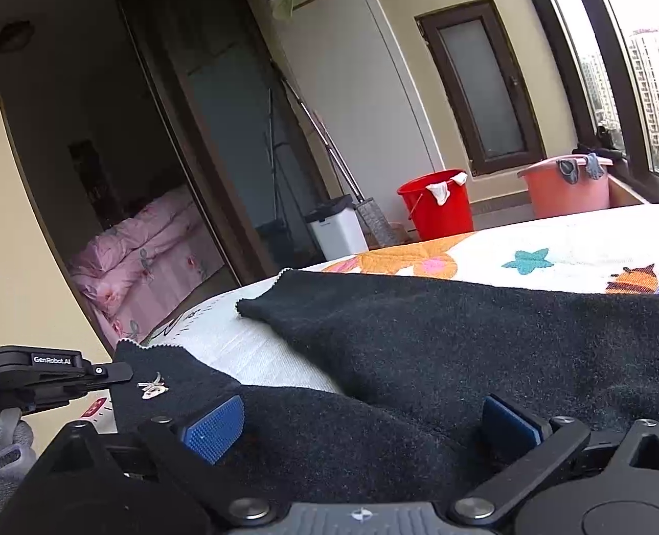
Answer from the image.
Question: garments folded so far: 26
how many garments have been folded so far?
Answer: 26 garments have been folded so far.

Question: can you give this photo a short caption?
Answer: dark cloth on a patterned surface indoors

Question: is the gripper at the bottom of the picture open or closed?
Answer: it's open, with its two blue-padded jaws well apart.

Question: What's the distance to the mat at (x=587, y=245) from the camera position in cm? Answer in JSON.
Answer: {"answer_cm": 26}

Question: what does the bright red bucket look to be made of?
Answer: plastic, by the look of it

